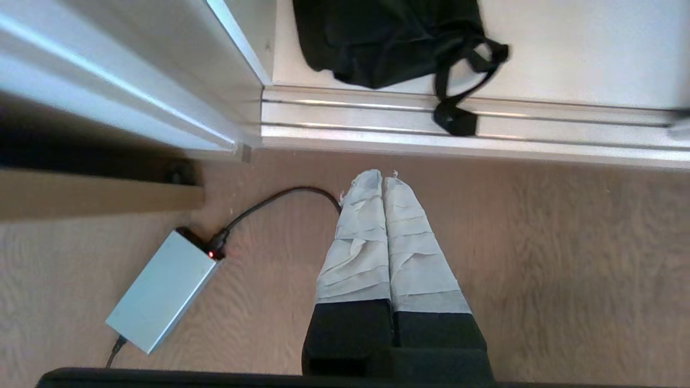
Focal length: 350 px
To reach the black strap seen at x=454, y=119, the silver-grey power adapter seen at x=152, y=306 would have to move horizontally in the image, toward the right.
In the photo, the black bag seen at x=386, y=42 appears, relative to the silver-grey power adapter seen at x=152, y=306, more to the right.
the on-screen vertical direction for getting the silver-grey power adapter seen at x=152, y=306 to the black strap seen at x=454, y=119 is up
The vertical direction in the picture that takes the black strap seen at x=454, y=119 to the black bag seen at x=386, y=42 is up.
